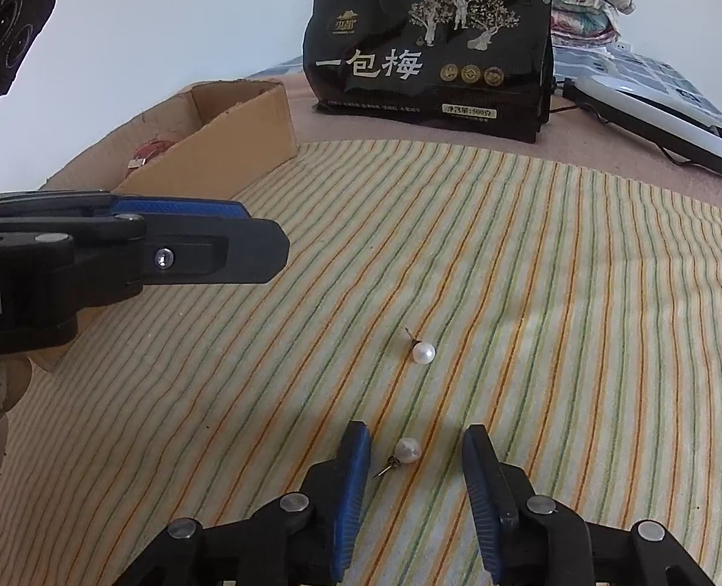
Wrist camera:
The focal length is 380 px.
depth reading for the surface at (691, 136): 9 inches
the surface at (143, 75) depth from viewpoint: 20 inches
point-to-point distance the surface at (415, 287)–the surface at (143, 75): 26 inches
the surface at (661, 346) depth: 5 inches
